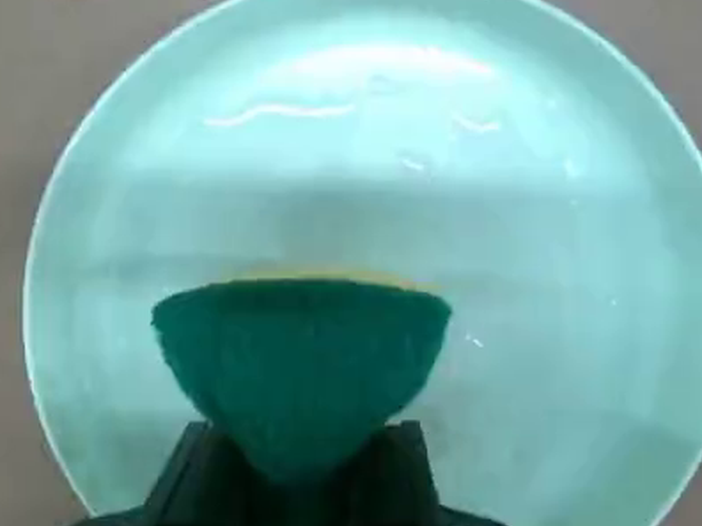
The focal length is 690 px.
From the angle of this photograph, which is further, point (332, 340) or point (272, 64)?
point (272, 64)

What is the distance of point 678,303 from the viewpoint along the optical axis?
0.182 metres

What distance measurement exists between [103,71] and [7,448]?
0.114 meters

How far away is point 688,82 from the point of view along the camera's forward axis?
7.15 inches

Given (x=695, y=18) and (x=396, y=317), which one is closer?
(x=396, y=317)

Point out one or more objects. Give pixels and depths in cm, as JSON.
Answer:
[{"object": "sponge", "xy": [302, 379], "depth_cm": 12.8}, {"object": "IKEA plate", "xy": [573, 252], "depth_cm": 18.8}]

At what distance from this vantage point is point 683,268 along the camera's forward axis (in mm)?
180

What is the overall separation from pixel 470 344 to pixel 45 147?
0.424 ft

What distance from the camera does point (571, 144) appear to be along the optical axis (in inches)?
7.09

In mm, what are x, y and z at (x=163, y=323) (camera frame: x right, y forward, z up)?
(-36, 132, -12)

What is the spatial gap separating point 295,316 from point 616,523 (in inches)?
4.75

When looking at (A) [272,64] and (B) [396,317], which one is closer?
(B) [396,317]

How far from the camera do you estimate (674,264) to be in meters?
0.181

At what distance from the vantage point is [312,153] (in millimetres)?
182

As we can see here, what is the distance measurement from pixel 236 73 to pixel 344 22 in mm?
31

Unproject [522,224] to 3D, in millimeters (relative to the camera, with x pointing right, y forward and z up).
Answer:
(46, 186, 11)

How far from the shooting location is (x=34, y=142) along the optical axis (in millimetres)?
185

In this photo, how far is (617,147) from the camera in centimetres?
17.7
